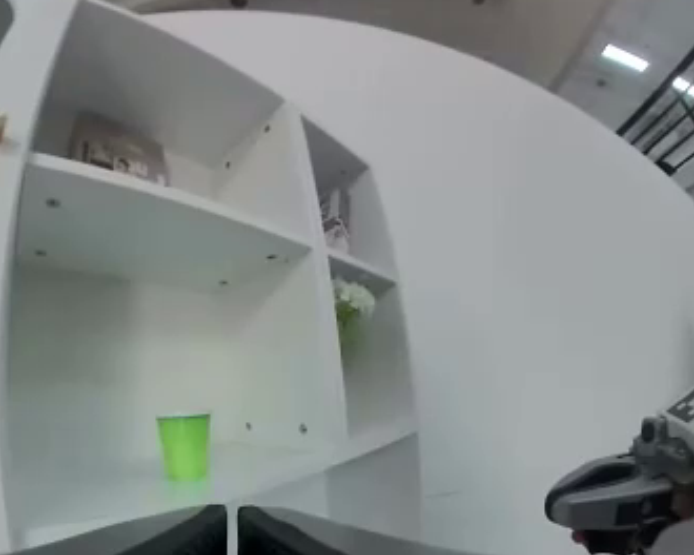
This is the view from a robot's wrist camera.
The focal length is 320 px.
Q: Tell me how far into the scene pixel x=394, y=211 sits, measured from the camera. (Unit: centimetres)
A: 93.6
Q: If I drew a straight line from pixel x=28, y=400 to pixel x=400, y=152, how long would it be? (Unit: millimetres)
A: 1048
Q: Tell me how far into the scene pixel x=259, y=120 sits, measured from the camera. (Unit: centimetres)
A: 62.3
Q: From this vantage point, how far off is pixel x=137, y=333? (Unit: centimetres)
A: 43.3
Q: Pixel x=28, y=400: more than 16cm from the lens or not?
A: Yes.
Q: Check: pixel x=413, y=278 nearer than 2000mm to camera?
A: Yes.
